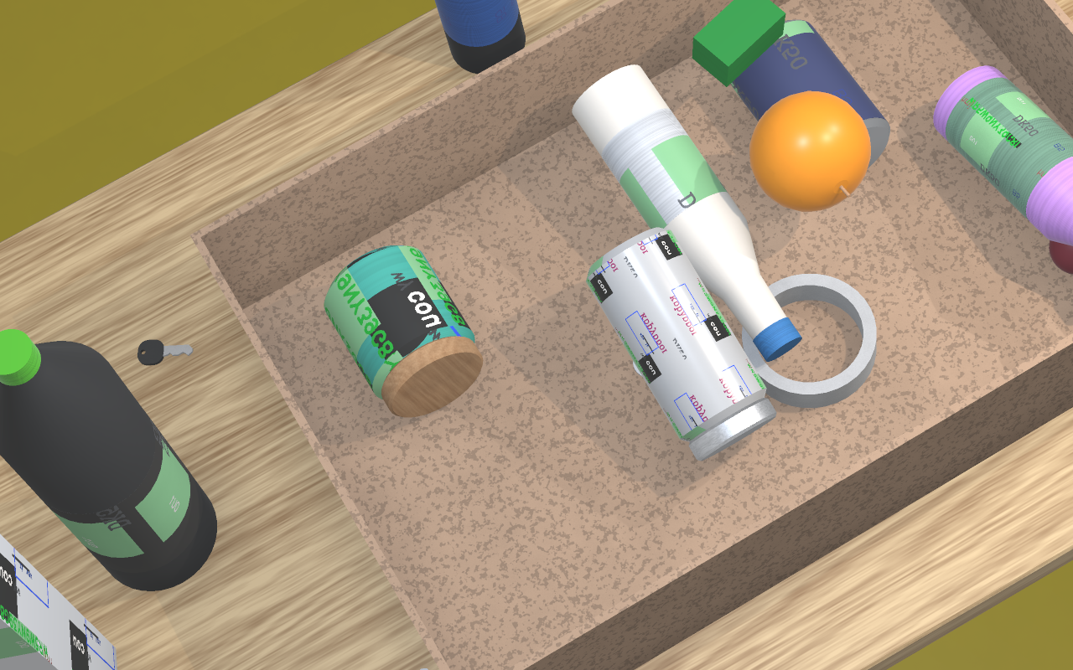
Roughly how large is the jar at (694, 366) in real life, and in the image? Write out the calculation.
Physical span: about 15.5 cm
Edges: (621, 243), (739, 440)
Apparent span = sqrt((739 - 621)^2 + (440 - 243)^2) = 230 px
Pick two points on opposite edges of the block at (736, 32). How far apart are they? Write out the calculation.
Physical span: about 4.2 cm
Edges: (718, 13), (758, 56)
Apparent span = sqrt((758 - 718)^2 + (56 - 13)^2) = 59 px
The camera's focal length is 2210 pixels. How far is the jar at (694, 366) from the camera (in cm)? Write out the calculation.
Distance = focal length * physical span / apparent span = 2210 * 15.5 / 230 = 148.9 cm
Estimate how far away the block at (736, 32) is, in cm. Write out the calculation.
Distance = focal length * physical span / apparent span = 2210 * 4.2 / 59 = 157.3 cm
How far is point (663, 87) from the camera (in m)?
1.69
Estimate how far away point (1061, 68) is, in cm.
157.4
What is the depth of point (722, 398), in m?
1.49
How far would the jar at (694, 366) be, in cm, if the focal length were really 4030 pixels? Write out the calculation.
Distance = focal length * physical span / apparent span = 4030 * 15.5 / 230 = 271.6 cm
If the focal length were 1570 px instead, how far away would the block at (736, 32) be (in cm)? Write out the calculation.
Distance = focal length * physical span / apparent span = 1570 * 4.2 / 59 = 111.8 cm
